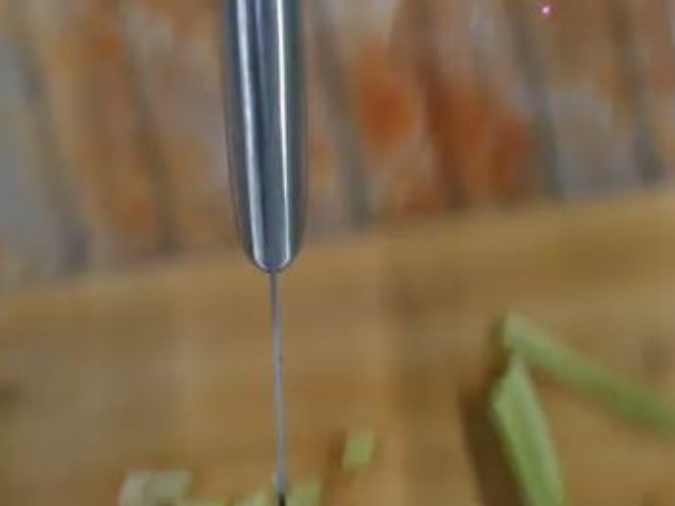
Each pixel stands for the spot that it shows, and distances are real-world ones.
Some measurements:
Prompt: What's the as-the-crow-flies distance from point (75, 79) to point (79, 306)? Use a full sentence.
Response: The segment joining point (75, 79) and point (79, 306) has a length of 9.5 centimeters.

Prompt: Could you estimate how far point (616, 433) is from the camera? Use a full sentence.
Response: Point (616, 433) has a depth from the camera of 34.6 centimeters.

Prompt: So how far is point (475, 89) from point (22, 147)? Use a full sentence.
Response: The distance from point (475, 89) to point (22, 147) is 18.9 centimeters.

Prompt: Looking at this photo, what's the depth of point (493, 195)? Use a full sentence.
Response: From the lens, point (493, 195) is about 36.5 centimeters away.

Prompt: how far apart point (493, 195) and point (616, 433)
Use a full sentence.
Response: Taking depth into account, point (493, 195) and point (616, 433) are 10.7 centimeters apart.

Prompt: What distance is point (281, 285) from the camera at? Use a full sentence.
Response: Point (281, 285) sits 34.3 centimeters from the camera.

